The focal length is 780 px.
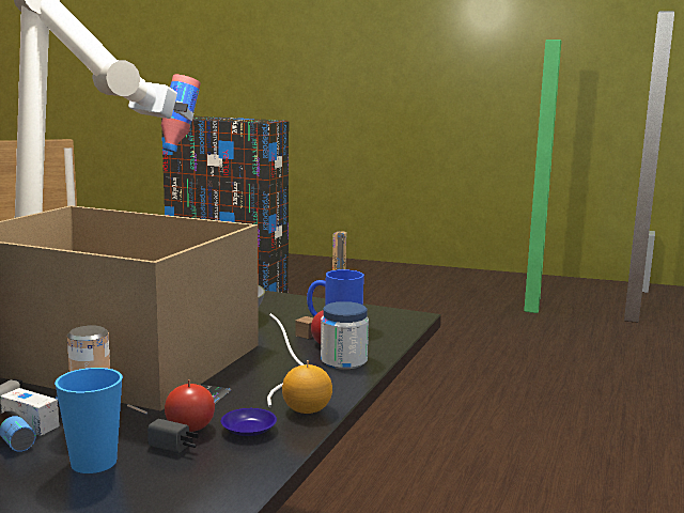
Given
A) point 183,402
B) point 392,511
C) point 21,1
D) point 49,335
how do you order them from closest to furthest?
point 183,402 < point 49,335 < point 21,1 < point 392,511

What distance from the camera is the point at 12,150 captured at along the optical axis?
2681 mm

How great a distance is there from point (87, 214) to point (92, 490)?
683mm

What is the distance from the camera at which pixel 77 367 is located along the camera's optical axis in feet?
3.38

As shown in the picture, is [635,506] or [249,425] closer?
[249,425]

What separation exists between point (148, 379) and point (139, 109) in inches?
26.71

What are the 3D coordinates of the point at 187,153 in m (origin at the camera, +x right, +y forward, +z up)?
(-0.547, 2.747, 0.365)

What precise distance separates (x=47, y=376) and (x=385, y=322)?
0.64 meters

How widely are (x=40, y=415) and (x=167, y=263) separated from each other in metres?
0.26

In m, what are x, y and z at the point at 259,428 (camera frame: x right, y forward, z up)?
(-0.113, 1.062, -0.235)

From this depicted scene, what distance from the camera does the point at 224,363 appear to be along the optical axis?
1281mm

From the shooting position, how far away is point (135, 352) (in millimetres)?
1111

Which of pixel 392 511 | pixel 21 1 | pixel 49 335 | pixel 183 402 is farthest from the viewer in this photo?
pixel 392 511

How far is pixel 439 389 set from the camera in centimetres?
279.2

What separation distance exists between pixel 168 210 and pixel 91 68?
1395 millimetres

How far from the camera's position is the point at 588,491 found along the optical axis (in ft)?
7.00

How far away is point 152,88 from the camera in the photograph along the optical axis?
155.8 cm

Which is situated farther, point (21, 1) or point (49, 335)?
point (21, 1)

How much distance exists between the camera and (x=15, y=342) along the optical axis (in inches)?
47.04

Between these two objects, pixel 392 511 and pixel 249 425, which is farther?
pixel 392 511

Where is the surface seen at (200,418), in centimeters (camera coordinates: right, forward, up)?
(-18.8, 103.2, -21.5)

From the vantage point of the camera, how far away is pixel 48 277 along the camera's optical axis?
114.2cm

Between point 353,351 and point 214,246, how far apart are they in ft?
0.93
